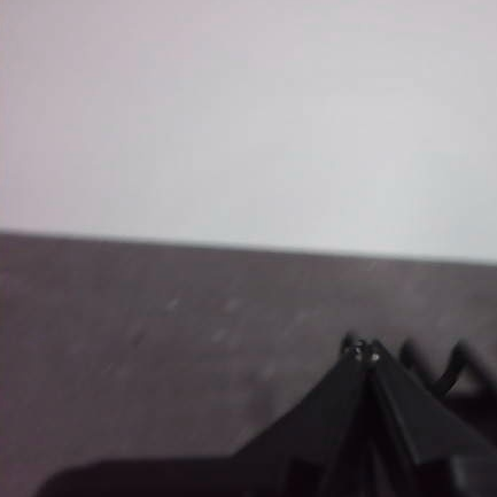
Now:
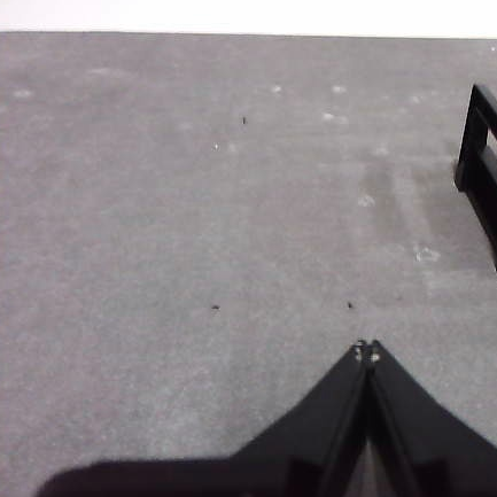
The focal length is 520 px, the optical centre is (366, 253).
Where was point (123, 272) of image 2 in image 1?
out of view
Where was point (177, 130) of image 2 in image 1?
[68, 352]
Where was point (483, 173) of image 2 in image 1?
hidden
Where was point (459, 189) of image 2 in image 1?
hidden
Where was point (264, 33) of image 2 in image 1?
[166, 242]
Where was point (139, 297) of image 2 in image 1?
out of view
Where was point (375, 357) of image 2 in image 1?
on the gripper
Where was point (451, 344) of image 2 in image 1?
out of view
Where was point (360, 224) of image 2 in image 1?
hidden
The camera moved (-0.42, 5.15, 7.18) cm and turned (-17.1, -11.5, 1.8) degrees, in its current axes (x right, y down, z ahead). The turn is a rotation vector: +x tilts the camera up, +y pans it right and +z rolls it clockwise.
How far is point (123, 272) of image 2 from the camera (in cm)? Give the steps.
Match in image 1: out of view, so can't triangulate
Depth by eye ≈ 30.0 cm
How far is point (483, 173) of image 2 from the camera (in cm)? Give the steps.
Match in image 1: hidden, so can't triangulate
Depth by eye ≈ 35.6 cm
